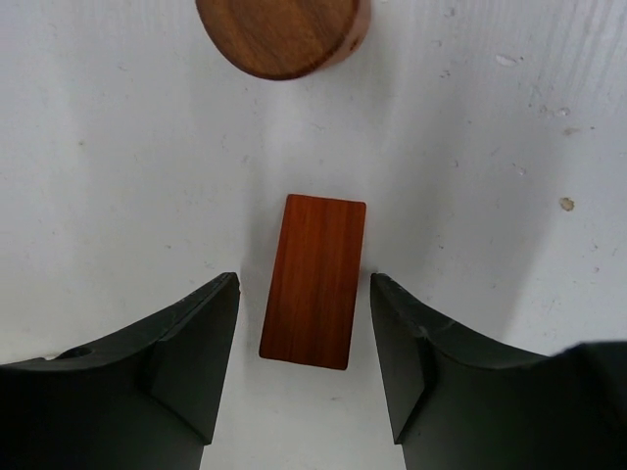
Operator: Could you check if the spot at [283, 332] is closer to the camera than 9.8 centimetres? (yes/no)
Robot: no
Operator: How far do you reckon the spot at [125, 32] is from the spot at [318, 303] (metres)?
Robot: about 0.108 metres
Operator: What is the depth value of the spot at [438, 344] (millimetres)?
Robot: about 78 millimetres
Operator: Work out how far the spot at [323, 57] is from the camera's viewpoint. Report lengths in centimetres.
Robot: about 6.5 centimetres
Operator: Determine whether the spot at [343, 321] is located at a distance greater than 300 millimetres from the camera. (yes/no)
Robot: no
